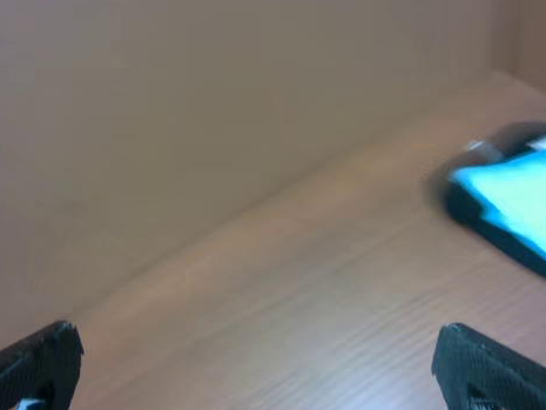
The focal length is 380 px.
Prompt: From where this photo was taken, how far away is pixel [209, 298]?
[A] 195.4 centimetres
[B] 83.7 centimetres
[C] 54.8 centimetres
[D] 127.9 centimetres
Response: C

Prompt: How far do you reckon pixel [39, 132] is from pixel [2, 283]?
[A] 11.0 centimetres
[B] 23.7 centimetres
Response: B

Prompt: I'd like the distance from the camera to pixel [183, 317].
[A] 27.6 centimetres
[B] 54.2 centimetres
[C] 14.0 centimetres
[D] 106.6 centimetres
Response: B

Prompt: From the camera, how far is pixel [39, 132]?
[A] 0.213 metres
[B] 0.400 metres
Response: B

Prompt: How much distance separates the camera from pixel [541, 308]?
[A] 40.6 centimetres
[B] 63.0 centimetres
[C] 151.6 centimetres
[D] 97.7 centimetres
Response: A

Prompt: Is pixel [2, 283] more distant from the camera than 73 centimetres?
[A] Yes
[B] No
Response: B

